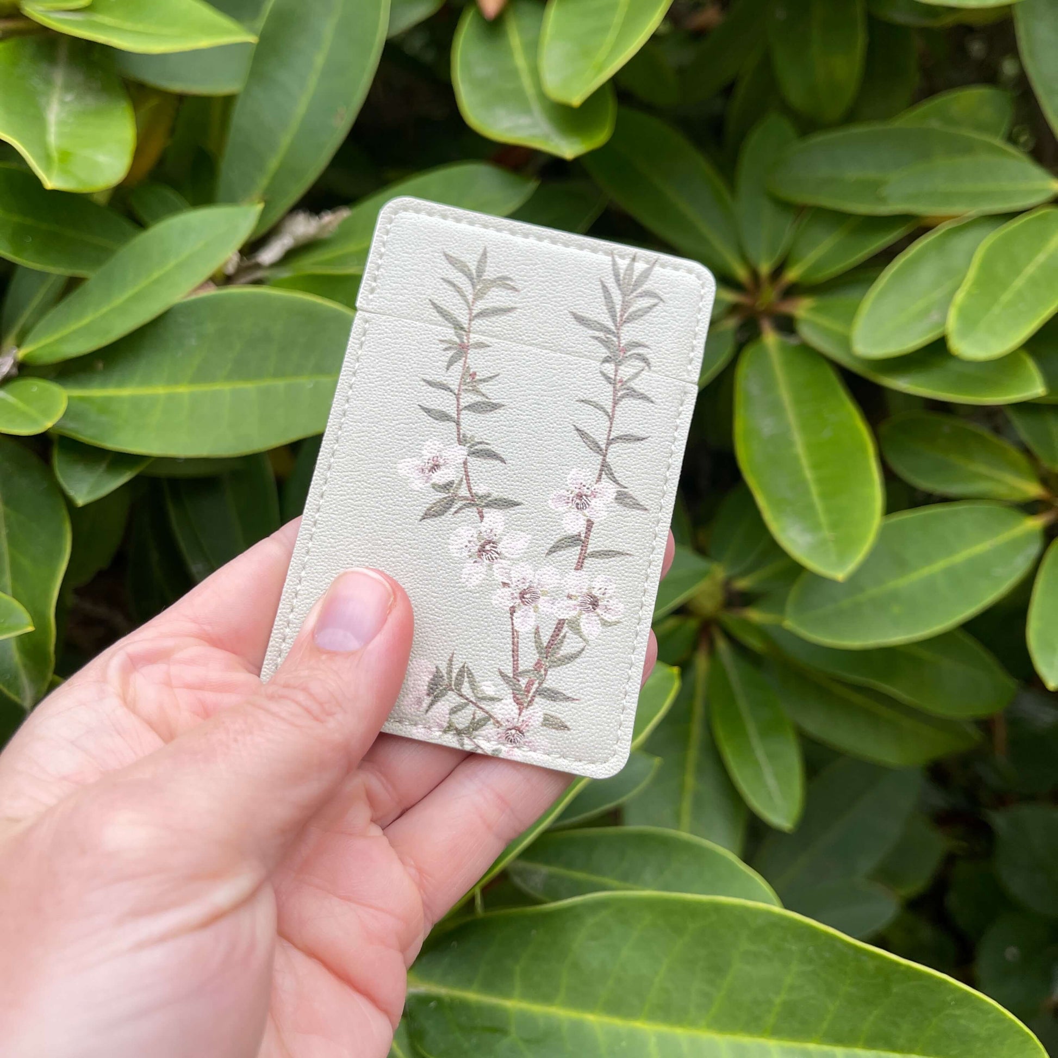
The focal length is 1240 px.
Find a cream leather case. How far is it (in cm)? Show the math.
Location: (507, 473)
Endpoints: (503, 752), (515, 223)
Apparent span = √((515 − 503)² + (752 − 223)²) = 529 px
True span ≈ 9.3 cm
Depth = focal length × true span ÷ apparent span = 1240 × 9.3 ÷ 529 = 21.8 cm
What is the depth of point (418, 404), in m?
0.22
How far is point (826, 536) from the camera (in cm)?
23.4
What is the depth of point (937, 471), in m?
0.27
